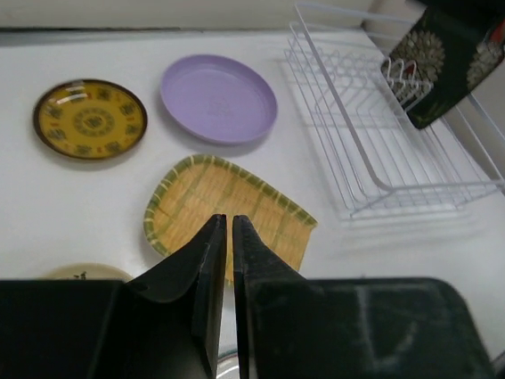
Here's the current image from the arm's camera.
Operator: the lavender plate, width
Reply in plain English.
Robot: From the image, the width of the lavender plate is estimated at 19.5 cm.
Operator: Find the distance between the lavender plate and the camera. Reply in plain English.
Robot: The lavender plate lies at roughly 59.0 cm from the camera.
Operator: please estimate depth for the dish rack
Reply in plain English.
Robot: The distance from the camera to the dish rack is 63.1 cm.
